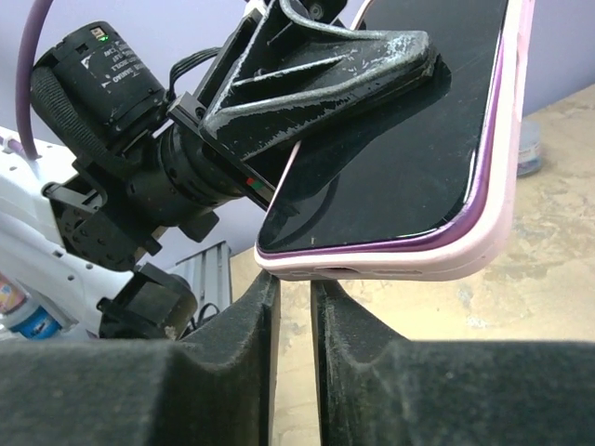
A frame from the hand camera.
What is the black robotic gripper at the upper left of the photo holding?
A phone in a case

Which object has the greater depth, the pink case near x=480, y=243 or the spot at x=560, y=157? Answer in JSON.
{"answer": "spot at x=560, y=157"}

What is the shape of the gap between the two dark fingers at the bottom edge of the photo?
The gap is a narrow, upright strip.

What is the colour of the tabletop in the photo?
Light beige

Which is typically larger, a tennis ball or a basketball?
A basketball

